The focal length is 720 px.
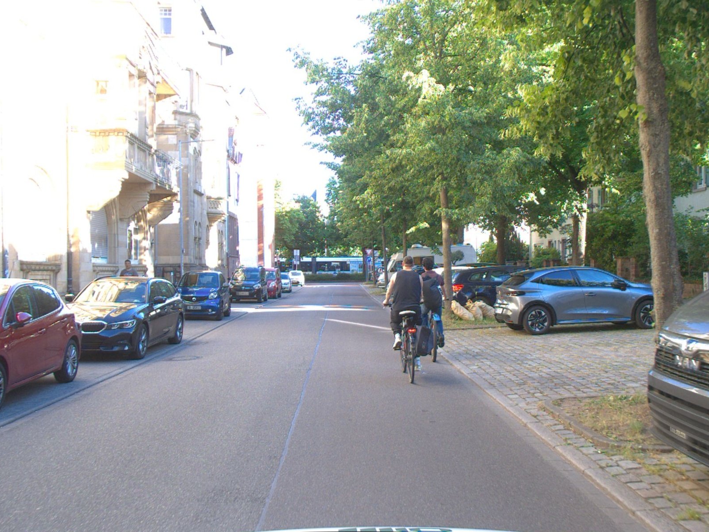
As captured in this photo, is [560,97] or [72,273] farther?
[72,273]

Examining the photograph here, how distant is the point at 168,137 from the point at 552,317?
79.3 feet

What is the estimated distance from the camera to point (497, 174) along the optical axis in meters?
16.3

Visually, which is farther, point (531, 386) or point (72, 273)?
point (72, 273)

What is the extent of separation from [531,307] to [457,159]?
388cm

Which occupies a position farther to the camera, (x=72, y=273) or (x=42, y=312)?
(x=72, y=273)

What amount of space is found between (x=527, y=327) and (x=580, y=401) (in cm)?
777

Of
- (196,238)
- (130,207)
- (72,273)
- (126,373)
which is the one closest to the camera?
(126,373)

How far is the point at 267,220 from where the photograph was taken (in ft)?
243

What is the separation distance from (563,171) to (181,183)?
17.1 metres

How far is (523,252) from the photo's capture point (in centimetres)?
5613

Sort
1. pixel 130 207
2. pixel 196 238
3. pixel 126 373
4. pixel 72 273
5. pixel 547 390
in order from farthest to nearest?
1. pixel 196 238
2. pixel 130 207
3. pixel 72 273
4. pixel 126 373
5. pixel 547 390

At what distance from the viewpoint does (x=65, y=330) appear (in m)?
10.1

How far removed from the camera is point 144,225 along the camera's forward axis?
2683cm

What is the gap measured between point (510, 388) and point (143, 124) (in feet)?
55.5

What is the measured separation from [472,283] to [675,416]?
54.9 ft

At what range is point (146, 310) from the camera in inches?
549

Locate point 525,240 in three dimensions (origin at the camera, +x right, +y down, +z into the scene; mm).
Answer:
(16363, -2315, 68200)

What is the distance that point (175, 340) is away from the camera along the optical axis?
16.0m

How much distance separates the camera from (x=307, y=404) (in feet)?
28.6

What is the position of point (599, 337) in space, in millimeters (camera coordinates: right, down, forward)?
(5128, 1431, 14969)

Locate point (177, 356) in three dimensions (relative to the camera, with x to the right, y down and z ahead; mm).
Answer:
(-3600, 1749, 14598)

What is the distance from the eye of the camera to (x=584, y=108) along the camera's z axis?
9.55 metres
